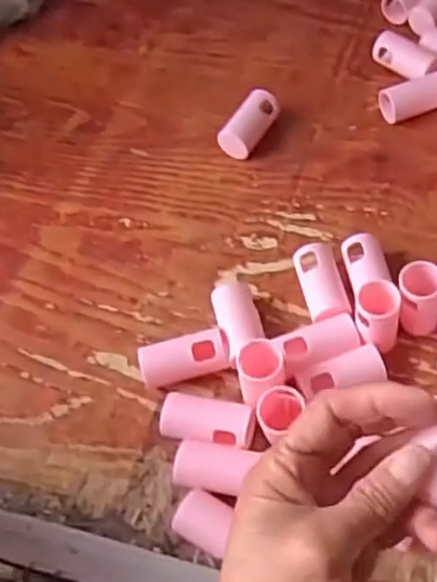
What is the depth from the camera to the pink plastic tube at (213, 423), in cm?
49.0
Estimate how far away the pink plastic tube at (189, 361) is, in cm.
51.8
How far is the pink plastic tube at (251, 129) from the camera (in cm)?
63.9
